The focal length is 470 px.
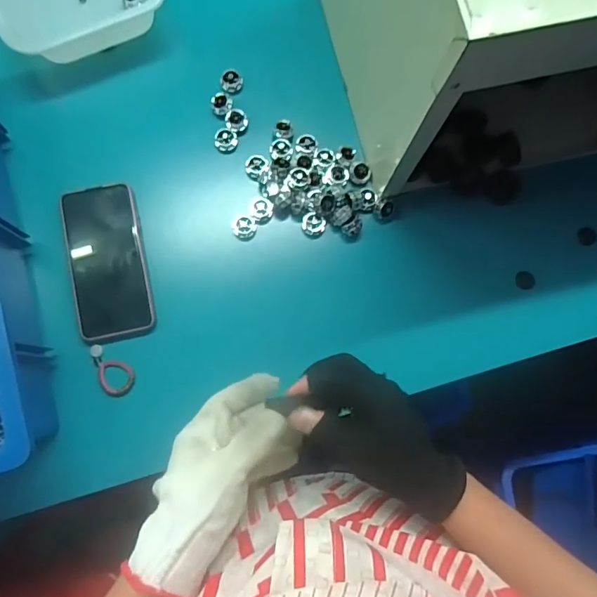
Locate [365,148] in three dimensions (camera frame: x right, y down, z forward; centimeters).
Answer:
(8.3, -18.6, 58.5)

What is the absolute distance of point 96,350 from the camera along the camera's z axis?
1.666ft

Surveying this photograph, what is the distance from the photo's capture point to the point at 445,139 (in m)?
0.552

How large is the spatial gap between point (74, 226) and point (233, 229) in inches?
7.03

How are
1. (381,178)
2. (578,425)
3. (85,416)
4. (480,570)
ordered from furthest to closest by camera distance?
(578,425) → (381,178) → (85,416) → (480,570)

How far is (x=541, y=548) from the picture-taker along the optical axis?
12.89 inches

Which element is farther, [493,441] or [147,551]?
[493,441]

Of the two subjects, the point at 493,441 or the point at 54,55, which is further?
the point at 493,441

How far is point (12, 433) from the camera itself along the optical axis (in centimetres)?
38.8

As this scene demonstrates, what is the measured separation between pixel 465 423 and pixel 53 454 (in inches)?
52.41

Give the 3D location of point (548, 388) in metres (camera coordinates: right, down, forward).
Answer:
(0.809, 0.290, 1.532)

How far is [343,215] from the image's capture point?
54.2 centimetres

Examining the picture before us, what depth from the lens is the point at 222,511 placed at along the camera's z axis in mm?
321

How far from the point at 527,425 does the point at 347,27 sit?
135.5cm

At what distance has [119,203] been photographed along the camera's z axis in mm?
536

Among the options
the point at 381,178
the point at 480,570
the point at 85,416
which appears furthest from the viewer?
the point at 381,178

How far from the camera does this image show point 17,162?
1.814ft

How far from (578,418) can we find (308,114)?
139.9cm

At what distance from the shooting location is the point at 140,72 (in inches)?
23.32

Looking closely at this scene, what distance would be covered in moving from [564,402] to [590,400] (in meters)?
0.073

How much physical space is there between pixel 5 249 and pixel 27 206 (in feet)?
0.191

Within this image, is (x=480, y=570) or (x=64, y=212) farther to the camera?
(x=64, y=212)

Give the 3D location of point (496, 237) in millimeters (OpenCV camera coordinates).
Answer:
(271, -83, 646)
